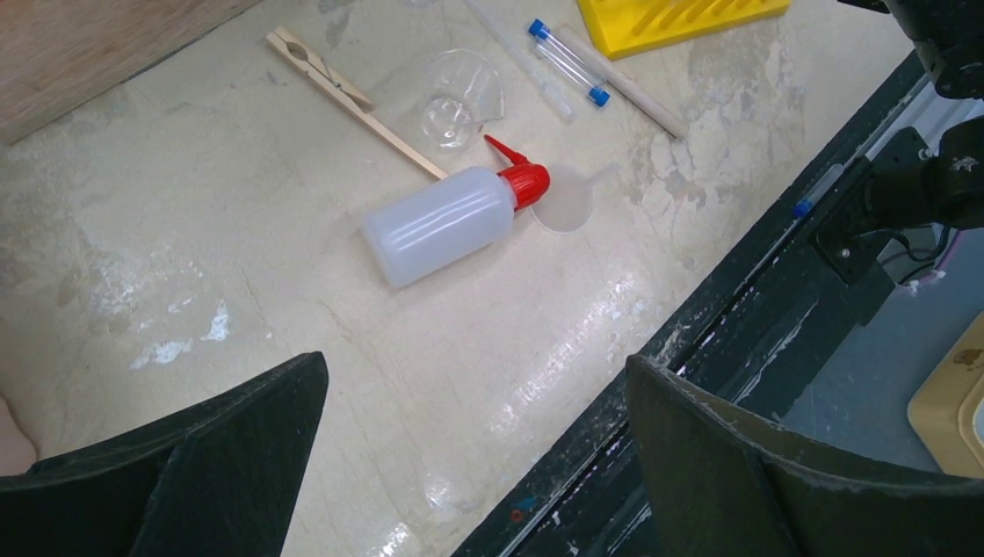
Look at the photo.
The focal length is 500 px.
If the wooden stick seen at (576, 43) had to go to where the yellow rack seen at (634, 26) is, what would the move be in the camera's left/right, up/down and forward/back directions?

0.055 metres right, then 0.020 metres up, then 0.007 metres forward

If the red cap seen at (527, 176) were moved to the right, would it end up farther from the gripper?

Yes

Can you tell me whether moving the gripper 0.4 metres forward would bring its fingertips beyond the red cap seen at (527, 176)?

Yes

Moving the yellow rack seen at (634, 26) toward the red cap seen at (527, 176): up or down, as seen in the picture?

Down

